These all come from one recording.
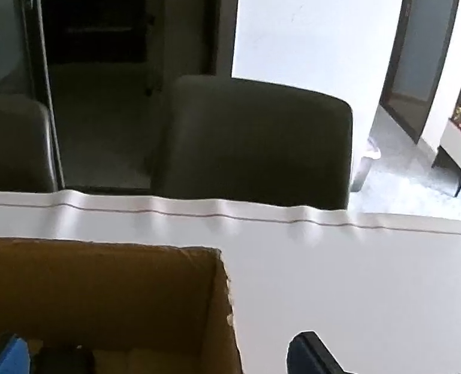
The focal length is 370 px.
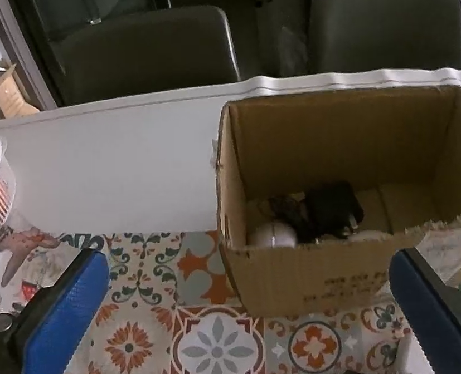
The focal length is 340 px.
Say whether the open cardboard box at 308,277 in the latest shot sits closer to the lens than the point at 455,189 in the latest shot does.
yes
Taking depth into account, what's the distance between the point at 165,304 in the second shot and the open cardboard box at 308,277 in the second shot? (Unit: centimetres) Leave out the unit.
18.1
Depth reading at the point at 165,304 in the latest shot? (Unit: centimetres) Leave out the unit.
35.2
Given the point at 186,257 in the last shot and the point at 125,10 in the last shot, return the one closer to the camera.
point at 186,257 in the last shot
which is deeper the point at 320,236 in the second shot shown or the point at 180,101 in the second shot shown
point at 180,101 in the second shot shown
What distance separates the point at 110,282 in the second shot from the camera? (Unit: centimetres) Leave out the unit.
37.8
